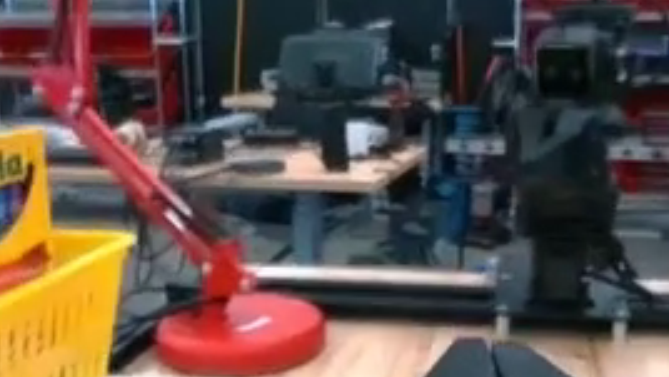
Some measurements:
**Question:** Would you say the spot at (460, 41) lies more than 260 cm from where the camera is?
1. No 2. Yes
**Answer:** 2.

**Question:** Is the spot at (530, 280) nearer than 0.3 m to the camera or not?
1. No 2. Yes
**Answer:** 1.

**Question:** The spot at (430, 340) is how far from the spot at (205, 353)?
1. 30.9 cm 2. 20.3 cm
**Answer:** 2.

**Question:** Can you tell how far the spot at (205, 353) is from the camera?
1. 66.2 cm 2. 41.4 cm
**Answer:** 1.

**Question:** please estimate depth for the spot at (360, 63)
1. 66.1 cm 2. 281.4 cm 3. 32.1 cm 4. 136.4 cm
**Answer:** 2.

